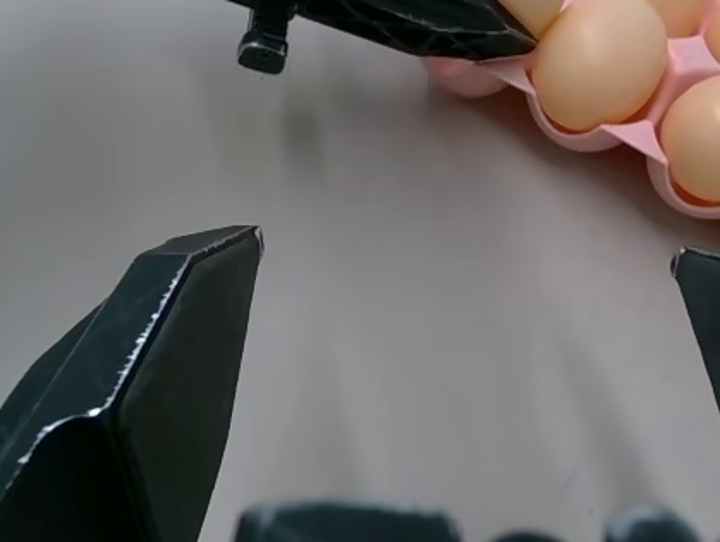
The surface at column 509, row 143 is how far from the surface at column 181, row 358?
Looks like 0.188 metres.
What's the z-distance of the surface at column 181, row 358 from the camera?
Roughly 0.072 metres.
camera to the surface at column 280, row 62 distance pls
It's roughly 0.178 metres from the lens.
